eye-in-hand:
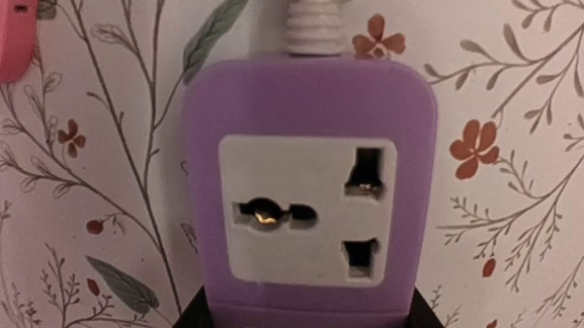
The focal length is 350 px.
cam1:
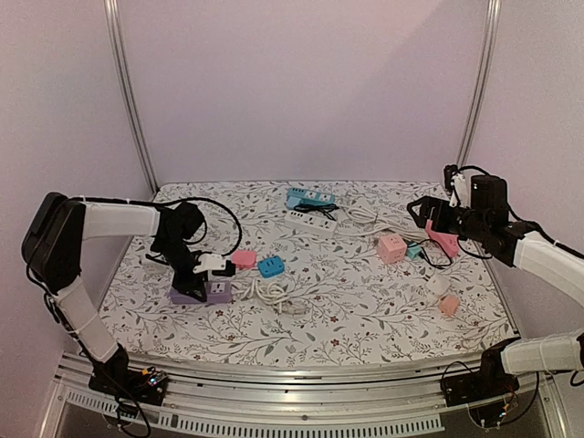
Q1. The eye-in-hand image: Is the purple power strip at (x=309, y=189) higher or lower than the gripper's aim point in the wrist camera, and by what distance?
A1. 4.7 cm up

